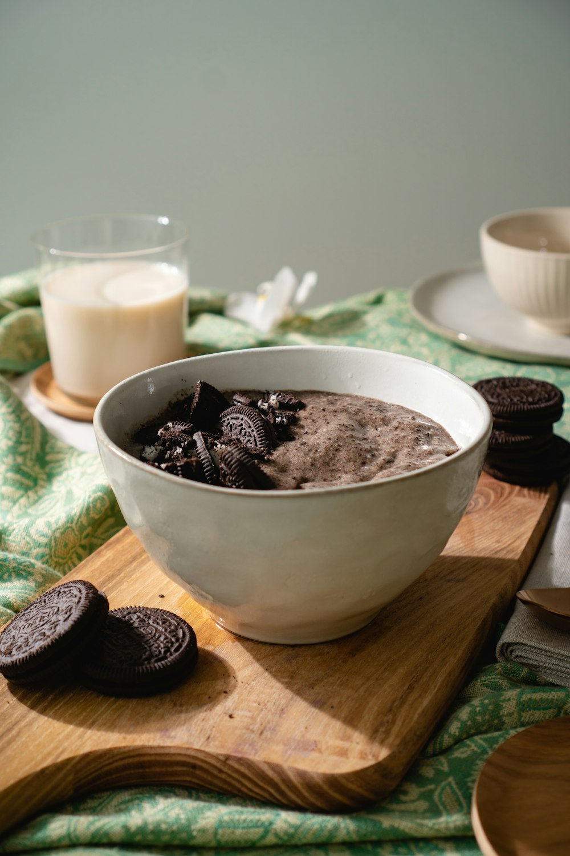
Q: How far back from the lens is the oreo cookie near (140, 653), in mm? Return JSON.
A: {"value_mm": 426}
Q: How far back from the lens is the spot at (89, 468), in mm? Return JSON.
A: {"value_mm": 608}
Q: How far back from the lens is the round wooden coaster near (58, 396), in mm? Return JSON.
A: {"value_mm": 745}
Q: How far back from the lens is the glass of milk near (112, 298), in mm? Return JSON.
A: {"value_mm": 725}
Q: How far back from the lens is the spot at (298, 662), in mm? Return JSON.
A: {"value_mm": 441}
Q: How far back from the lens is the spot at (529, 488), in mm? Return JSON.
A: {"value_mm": 570}
